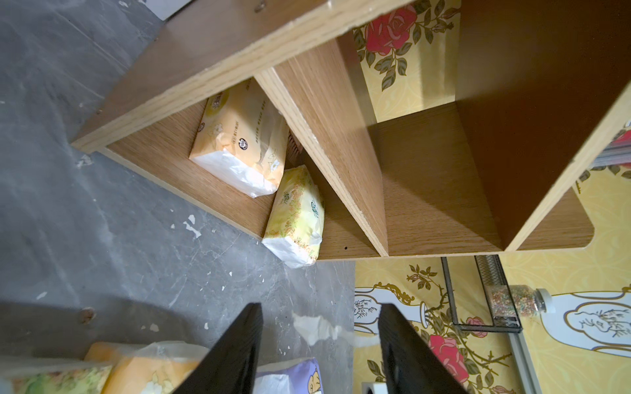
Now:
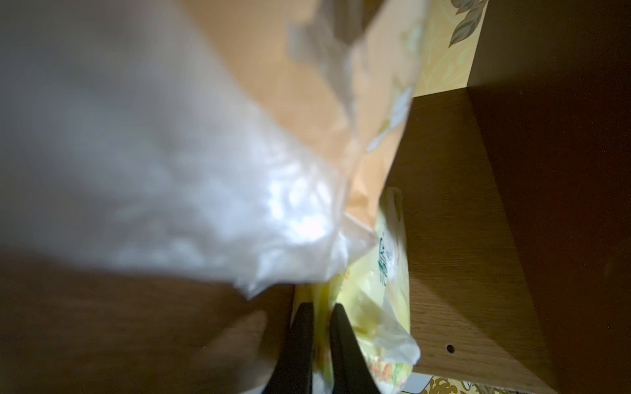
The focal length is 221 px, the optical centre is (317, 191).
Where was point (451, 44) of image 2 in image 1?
[383, 89]
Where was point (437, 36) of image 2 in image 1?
[373, 87]
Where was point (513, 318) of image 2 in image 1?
hidden
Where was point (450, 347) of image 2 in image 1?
[346, 247]
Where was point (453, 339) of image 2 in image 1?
[347, 244]
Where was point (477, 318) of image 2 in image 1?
[357, 234]
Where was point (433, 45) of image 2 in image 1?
[372, 91]
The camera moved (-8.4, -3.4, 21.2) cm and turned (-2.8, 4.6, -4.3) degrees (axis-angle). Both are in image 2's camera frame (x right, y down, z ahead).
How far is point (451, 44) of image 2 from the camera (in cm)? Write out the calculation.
Match in image 1: (383, 89)
Lens distortion: small, but non-square pixels can throw off triangulation
Depth by eye ~ 38.5 cm
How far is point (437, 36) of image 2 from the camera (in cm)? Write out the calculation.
Match in image 1: (373, 87)
Lens distortion: small, but non-square pixels can throw off triangulation
Depth by eye ~ 37.7 cm
